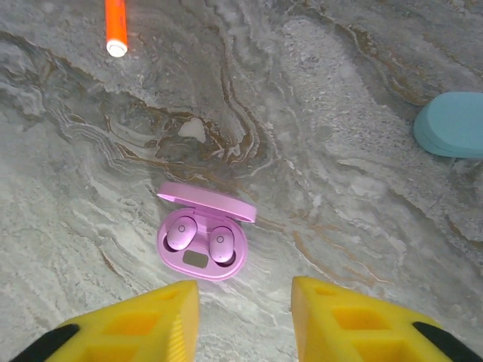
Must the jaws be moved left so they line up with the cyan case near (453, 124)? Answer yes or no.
No

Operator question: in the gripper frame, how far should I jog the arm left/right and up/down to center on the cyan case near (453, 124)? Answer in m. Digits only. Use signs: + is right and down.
(0.136, -0.025)

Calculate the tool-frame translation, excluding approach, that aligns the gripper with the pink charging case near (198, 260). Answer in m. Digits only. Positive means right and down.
(-0.028, 0.050)

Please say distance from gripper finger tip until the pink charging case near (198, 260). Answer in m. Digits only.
0.095

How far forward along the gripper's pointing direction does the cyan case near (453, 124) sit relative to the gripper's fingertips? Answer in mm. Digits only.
116

